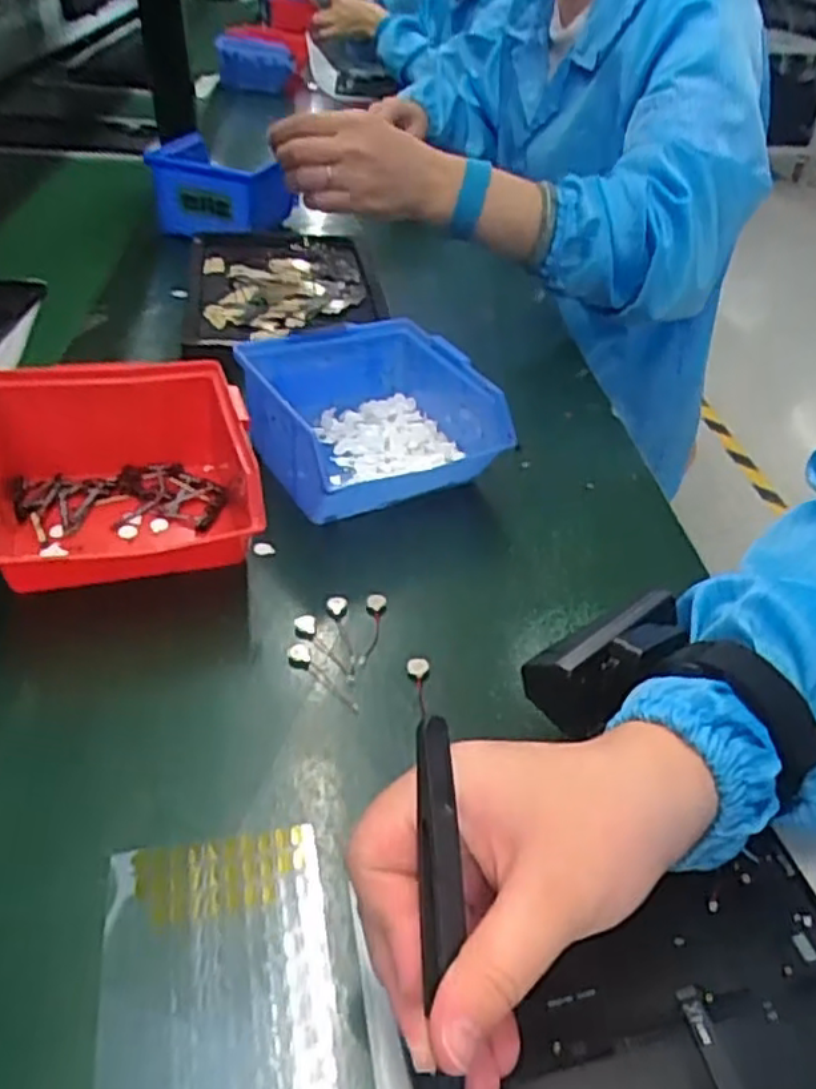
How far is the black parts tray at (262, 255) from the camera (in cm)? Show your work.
Edges: (185, 312), (386, 296)
Physical size ≈ 16.9 cm
Apparent size = sqrt((386 - 185)^2 + (312 - 296)^2) = 202 px
Focal length ≈ 830 px
Depth = focal length * physical size / apparent size = 830 * 16.9 / 202 = 69.4 cm
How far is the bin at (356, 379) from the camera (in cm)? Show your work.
Edges: (255, 450), (501, 389)
Physical size ≈ 15.3 cm
Apparent size = sqrt((501 - 255)^2 + (450 - 389)^2) = 253 px
Depth = focal length * physical size / apparent size = 830 * 15.3 / 253 = 50.2 cm
